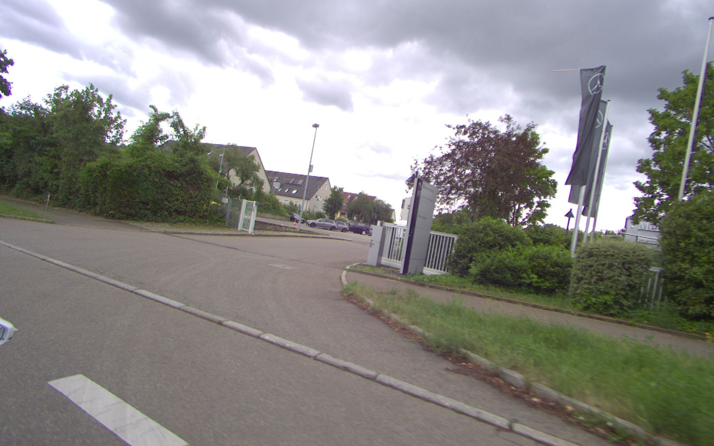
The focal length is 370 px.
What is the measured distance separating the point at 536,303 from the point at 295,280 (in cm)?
617

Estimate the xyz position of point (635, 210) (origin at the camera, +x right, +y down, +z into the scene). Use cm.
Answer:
(1263, -98, 1676)

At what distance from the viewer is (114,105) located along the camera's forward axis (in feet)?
71.7

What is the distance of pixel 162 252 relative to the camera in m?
11.4

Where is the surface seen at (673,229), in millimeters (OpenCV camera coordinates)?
(7219, -85, 8405)

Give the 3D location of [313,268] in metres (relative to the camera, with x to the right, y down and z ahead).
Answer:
(-1.50, 1.12, 12.07)

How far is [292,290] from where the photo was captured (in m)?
7.89

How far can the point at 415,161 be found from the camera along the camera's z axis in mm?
14818

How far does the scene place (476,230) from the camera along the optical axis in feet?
38.0

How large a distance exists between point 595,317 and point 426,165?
7.96 meters

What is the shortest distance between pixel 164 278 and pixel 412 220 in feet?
23.8

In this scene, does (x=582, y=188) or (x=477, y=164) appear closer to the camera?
(x=477, y=164)

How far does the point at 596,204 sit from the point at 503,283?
37.3ft

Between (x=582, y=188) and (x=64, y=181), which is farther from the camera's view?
(x=64, y=181)

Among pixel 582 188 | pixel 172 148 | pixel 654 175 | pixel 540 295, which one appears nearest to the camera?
pixel 540 295

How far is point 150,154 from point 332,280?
630 inches

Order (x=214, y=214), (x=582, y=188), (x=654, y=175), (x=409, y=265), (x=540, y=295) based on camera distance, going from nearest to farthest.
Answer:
(x=540, y=295) → (x=409, y=265) → (x=582, y=188) → (x=654, y=175) → (x=214, y=214)

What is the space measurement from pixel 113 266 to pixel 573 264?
11786 mm

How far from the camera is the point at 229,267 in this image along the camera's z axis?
10.1 meters

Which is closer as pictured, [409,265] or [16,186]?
[409,265]

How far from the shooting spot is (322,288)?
8576mm

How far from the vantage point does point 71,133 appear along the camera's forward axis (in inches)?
822

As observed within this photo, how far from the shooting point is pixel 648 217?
16724mm
